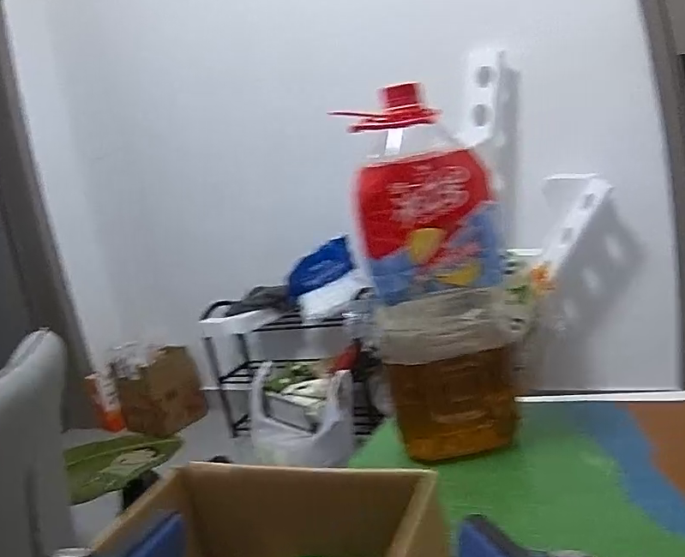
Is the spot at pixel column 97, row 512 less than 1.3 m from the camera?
No.

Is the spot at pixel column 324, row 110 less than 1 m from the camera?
No.

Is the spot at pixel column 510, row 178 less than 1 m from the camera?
No.

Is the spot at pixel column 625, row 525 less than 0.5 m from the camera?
Yes.

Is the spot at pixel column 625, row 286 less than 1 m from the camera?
No.

